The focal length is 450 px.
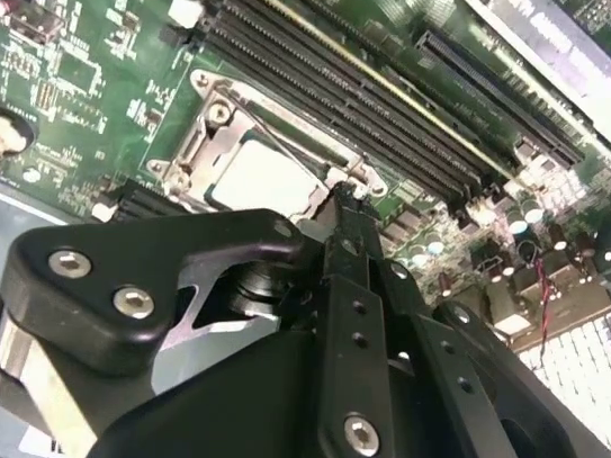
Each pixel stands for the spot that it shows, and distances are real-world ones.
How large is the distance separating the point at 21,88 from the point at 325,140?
0.14 metres

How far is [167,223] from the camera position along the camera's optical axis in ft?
0.30

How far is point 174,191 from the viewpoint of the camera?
8.99 inches

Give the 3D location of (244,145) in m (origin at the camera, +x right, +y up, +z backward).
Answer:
(-0.027, 0.037, -0.198)

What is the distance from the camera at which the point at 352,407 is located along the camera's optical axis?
0.07 meters

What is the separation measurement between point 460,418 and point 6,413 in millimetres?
195

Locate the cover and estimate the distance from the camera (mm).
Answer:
(210, 140), 200 mm

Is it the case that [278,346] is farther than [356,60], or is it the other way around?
[356,60]

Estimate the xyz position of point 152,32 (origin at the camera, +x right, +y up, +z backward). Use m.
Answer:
(-0.059, 0.076, -0.175)

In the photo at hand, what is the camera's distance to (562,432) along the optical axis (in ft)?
0.27

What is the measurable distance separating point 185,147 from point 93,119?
44mm

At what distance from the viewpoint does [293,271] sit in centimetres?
11.0

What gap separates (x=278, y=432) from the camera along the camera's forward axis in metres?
0.06

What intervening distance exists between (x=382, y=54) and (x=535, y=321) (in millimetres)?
166

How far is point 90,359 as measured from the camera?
0.07 meters

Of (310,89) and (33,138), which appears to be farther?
(33,138)

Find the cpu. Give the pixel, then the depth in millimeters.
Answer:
(261, 174), 208 millimeters

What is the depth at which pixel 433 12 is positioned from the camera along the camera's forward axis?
160 mm

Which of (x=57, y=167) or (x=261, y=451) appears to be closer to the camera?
(x=261, y=451)
